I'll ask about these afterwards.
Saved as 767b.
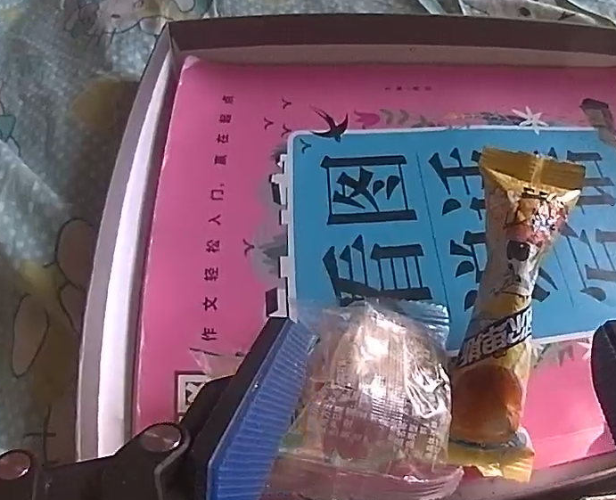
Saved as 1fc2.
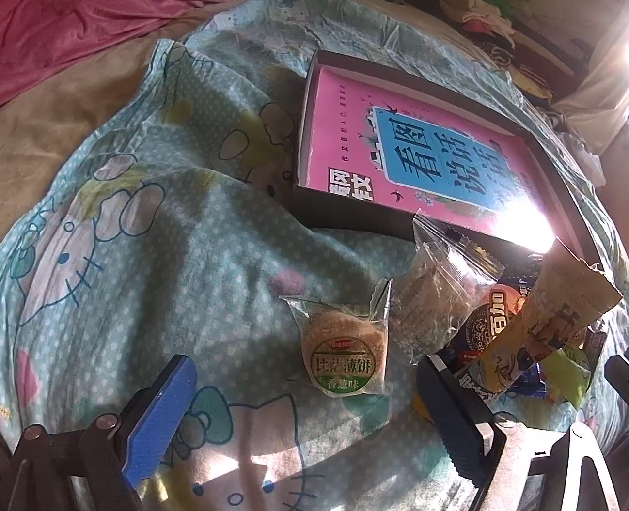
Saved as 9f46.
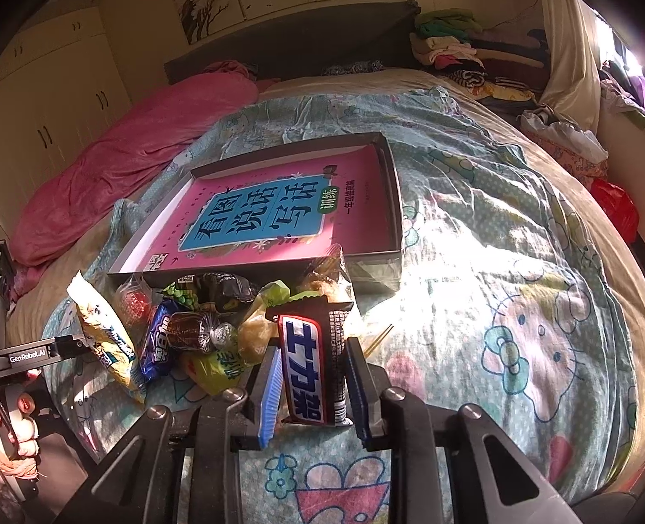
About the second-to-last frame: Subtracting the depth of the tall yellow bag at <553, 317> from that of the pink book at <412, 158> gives 0.152 metres.
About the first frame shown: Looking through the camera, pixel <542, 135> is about 0.252 metres away.
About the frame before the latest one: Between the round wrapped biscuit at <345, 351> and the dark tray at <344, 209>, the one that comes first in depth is the round wrapped biscuit.
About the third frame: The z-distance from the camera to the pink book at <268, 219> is 0.257 metres.
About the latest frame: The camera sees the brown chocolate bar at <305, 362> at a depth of 0.107 metres.
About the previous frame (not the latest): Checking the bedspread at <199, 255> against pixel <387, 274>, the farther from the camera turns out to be pixel <387, 274>.
